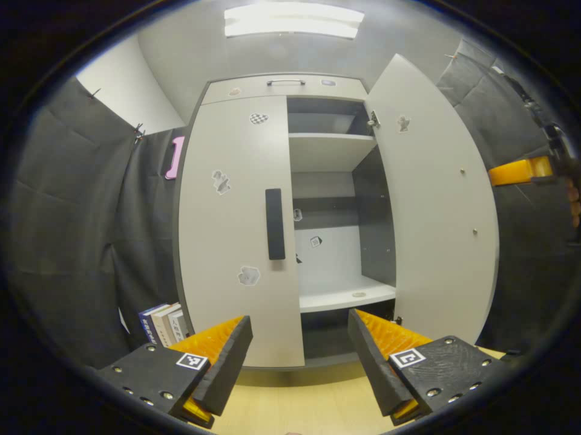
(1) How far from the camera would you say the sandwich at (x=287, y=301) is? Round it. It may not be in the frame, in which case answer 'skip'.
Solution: skip
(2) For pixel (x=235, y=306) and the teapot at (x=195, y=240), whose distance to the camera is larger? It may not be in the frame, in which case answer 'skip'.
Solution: skip
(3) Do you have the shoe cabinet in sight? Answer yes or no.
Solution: Yes
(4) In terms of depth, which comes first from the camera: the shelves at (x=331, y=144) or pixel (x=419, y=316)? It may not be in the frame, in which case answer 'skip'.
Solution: Pixel (x=419, y=316)
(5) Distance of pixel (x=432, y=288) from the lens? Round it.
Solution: About 11 inches
